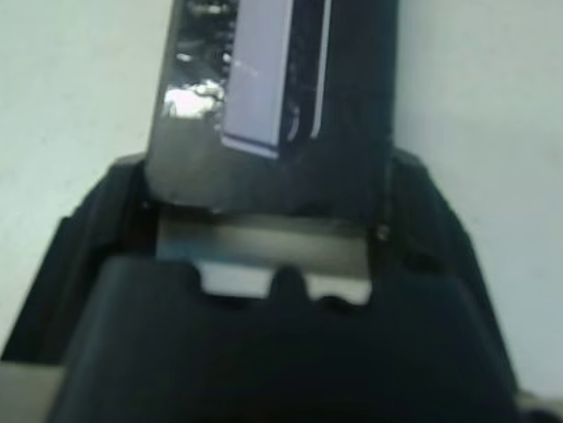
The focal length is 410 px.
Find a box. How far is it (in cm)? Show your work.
Pixel: (274, 108)
Endpoints: (171, 23), (395, 44)
Size in pixels = √((395 - 171)² + (44 - 23)²) = 225 px
Physical size ≈ 5.5 cm
Distance = focal length · physical size / size in pixels = 410 · 5.5 / 225 = 10.0 cm
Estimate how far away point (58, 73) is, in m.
0.124
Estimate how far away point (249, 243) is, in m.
0.099
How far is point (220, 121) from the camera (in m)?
0.094
